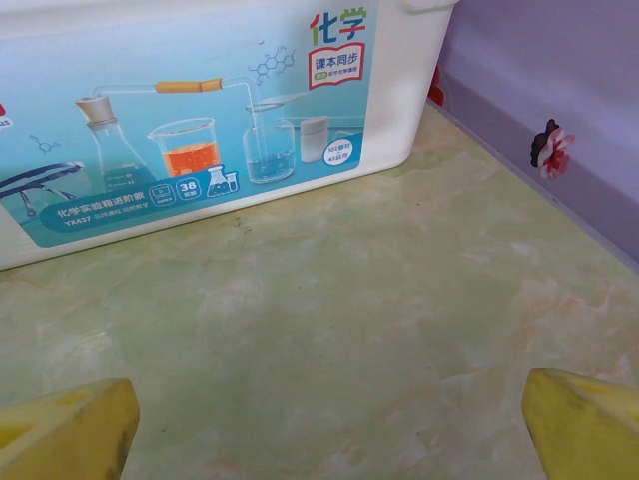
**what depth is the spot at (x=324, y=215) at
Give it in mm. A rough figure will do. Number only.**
238

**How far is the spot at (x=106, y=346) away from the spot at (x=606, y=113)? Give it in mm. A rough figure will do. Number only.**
339

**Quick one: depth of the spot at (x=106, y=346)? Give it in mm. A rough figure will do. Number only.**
179

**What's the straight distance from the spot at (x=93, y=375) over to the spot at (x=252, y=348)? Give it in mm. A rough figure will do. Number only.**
70

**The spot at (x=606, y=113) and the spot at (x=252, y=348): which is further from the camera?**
spot at (x=606, y=113)

